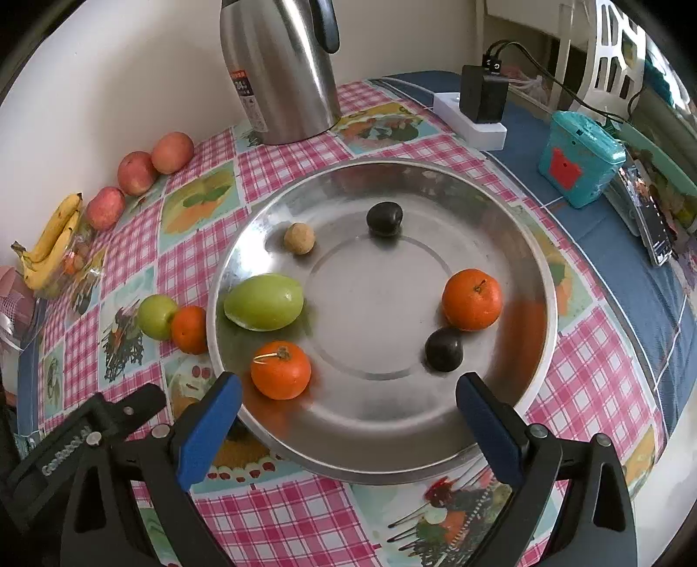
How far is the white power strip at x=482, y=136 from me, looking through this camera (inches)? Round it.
9in
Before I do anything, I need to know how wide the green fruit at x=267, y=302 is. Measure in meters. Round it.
0.04m
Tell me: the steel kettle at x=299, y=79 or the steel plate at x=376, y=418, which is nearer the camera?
The steel plate
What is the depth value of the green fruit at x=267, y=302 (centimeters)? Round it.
16cm
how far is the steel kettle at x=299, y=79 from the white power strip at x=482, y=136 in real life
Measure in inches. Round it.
9in
